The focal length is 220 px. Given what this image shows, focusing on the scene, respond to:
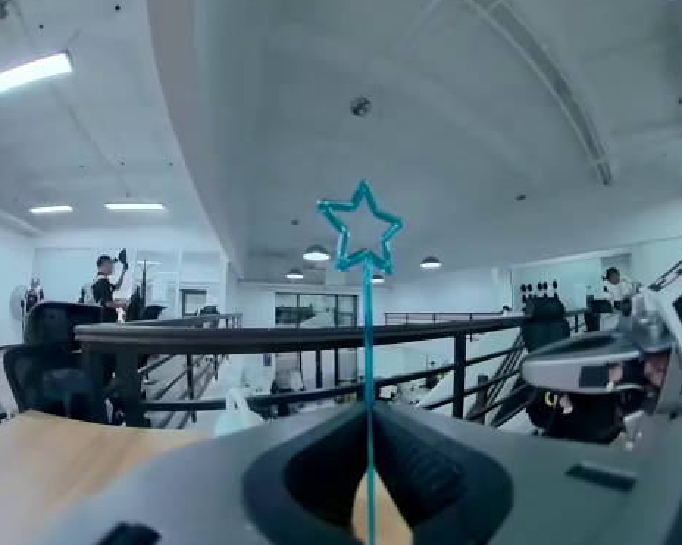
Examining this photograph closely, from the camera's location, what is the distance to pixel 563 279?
396.9cm

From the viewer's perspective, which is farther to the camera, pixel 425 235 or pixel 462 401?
pixel 425 235

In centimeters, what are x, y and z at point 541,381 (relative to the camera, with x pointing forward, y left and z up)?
(12.7, -16.7, -9.0)

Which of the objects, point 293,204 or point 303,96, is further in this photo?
point 293,204

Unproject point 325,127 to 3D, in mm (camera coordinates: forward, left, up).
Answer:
(2791, 250, 1983)

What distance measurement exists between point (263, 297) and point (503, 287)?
22.146 feet

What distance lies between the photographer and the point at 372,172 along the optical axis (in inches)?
146.20

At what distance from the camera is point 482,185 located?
3.711 m

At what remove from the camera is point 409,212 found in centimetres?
496.2

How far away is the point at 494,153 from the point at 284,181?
3612 mm

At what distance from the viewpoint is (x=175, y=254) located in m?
4.317

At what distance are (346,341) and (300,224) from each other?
511.8 cm

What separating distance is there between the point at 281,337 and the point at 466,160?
395.5 centimetres

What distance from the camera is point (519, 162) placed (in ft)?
9.570

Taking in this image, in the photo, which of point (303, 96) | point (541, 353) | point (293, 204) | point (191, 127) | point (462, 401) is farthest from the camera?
point (293, 204)

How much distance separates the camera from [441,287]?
231.56 inches

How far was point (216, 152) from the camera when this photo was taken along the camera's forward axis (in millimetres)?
1642
